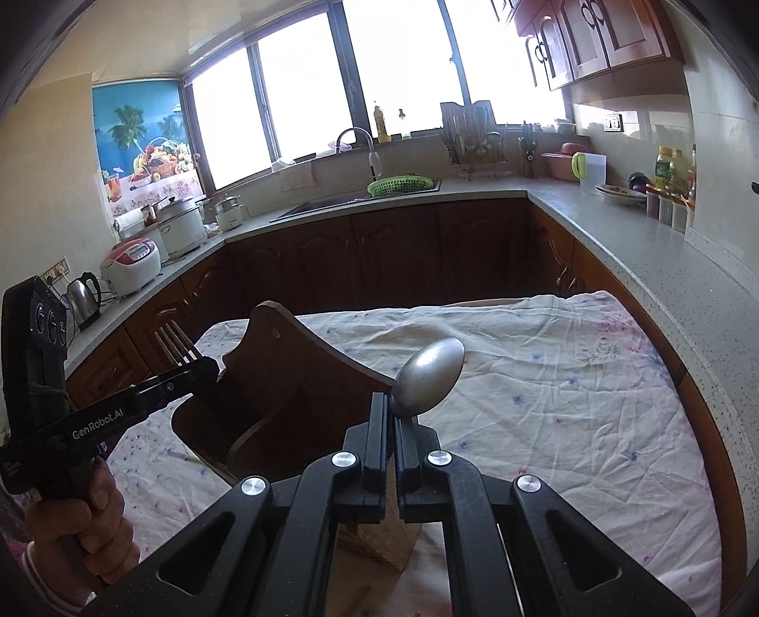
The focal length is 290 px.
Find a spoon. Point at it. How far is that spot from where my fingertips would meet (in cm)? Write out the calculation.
Where the fingertips would meet: at (388, 406), depth ≈ 12.9 cm
Spoon: at (428, 376), depth ≈ 10.3 cm
Forward = object depth - fingertip depth = 10.3 - 12.9 = -2.6 cm
Right of the fingertips ≈ 1.4 cm
Down from the fingertips ≈ -1.9 cm
Total distance = √(forward² + right² + down²) = √((-2.6)² + 1.4² + (-1.9)²) = 3.5 cm
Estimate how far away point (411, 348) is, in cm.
37.4
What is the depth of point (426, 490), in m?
0.072
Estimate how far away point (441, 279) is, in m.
1.198
